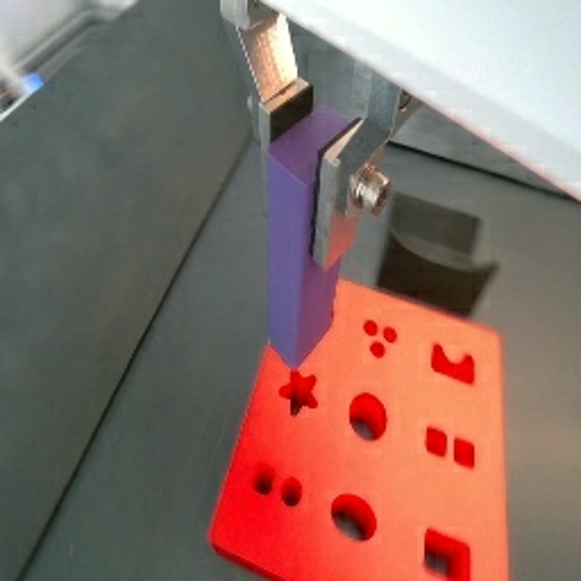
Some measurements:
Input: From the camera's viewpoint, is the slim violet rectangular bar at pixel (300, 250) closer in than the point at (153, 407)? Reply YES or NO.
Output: YES
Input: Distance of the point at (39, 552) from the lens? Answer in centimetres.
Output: 31.5 cm
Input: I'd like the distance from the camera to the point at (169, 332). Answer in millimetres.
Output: 423 mm
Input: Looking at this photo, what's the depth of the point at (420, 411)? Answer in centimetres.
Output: 33.0 cm
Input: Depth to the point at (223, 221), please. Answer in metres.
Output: 0.509 m
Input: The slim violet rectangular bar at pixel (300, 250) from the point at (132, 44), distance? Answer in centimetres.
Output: 38.6 cm
